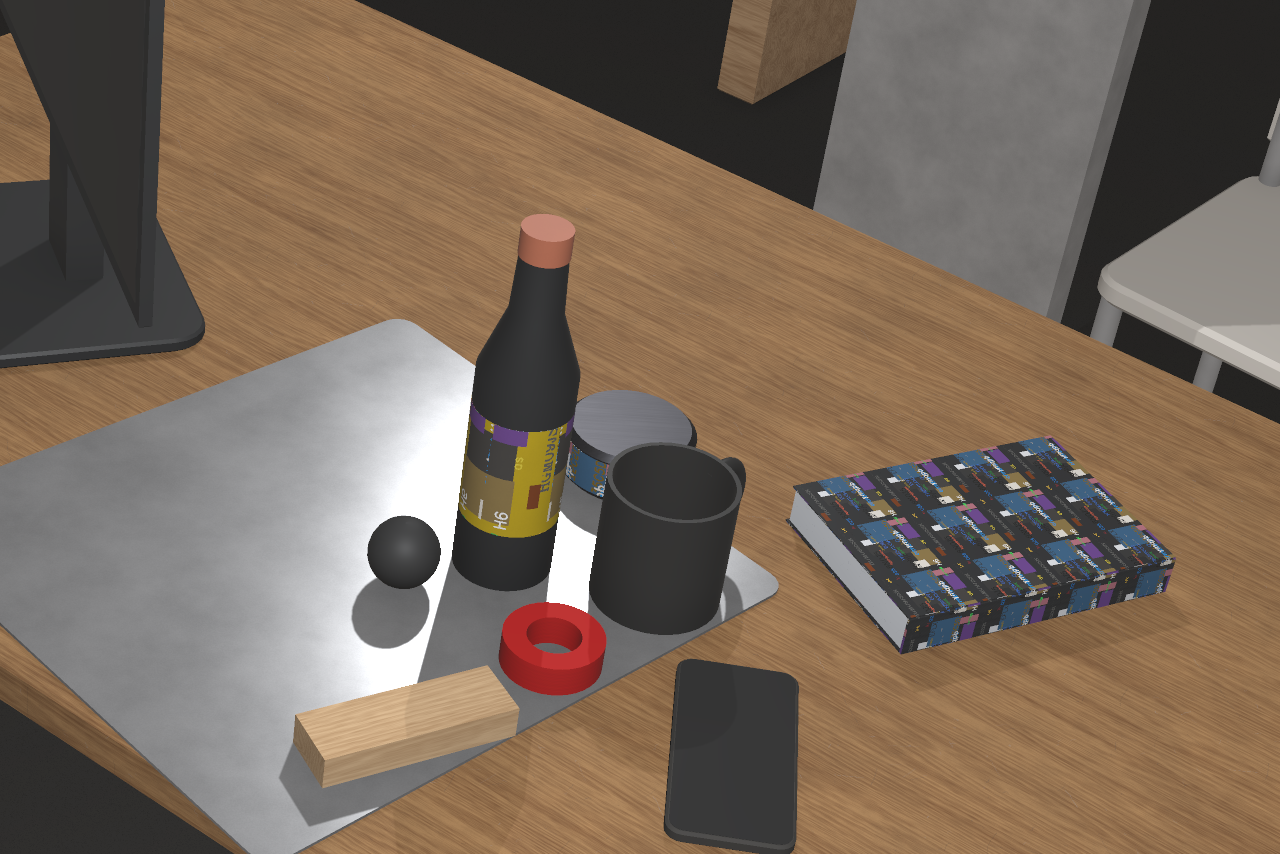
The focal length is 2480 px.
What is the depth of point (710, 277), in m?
1.80
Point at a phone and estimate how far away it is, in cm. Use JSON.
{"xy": [733, 758], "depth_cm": 136.3}
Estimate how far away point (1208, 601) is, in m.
1.56
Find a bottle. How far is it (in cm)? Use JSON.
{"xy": [520, 421], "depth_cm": 139.7}
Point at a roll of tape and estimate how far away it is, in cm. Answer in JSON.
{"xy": [547, 665], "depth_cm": 138.6}
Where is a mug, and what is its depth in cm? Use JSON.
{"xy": [659, 553], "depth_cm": 141.9}
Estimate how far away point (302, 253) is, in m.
1.75
